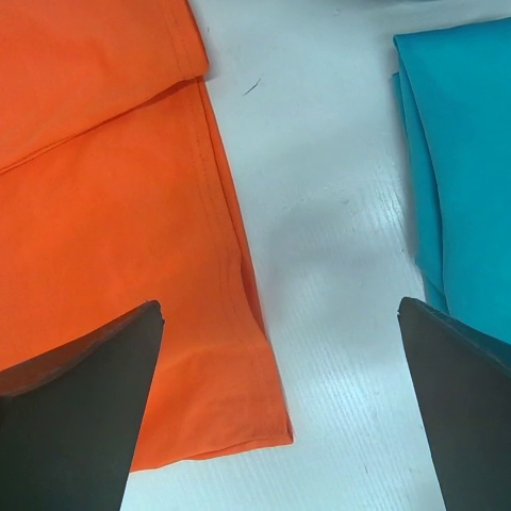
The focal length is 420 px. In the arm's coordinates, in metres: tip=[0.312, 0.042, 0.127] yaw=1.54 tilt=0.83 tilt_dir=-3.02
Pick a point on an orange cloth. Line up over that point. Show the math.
Orange cloth: at (88, 202)
Spot straight below the gripper: (311, 272)
Gap right in the image ≈ -0.147 m
Gap up in the image ≈ 0.045 m
Image right, in the arm's axes = (cos(yaw), sin(yaw)) = (cos(1.54), sin(1.54)) = (0.031, 1.000)
Image up, in the arm's axes = (-sin(yaw), cos(yaw)) = (-1.000, 0.031)
Move = gap right × image right + gap up × image up = -0.147 × (0.031, 1.000) + 0.045 × (-1.000, 0.031) = (-0.050, -0.146) m
Goal = tip + move = (0.312, 0.042) + (-0.050, -0.146) = (0.262, -0.104) m
Length of the move = √((-0.050)² + (-0.146)²) = 0.154 m
Lined up before moving (within 0.02 m)? 0.154 ≥ 0.02, so no
